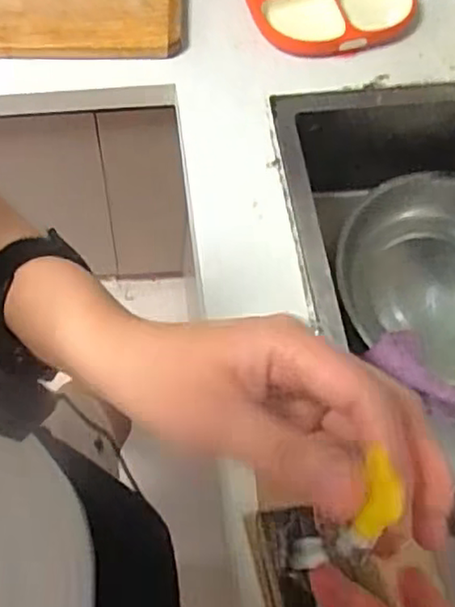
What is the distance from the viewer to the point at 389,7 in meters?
0.809

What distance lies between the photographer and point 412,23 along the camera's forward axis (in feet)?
2.542

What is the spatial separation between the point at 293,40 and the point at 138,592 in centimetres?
61.4

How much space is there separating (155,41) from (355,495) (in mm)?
655

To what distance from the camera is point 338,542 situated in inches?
8.88

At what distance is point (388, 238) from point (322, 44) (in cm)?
28.5

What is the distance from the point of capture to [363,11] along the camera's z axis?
81.1 cm

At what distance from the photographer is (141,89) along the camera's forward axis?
74.9 cm

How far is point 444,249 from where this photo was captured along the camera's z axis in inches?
35.38

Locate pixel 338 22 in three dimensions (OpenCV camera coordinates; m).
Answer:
(0.134, -0.341, 0.751)

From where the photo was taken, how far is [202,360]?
246 millimetres

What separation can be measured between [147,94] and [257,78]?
0.447 ft

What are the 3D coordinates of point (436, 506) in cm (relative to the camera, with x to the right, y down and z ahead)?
(6.5, 6.3, 23.7)

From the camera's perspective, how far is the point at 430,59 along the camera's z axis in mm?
794

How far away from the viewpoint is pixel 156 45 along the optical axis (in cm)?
73.8

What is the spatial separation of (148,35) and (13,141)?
0.730 ft

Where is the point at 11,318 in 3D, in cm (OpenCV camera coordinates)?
(-10.9, 0.7, 31.5)

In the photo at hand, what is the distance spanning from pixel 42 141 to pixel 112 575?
508 millimetres
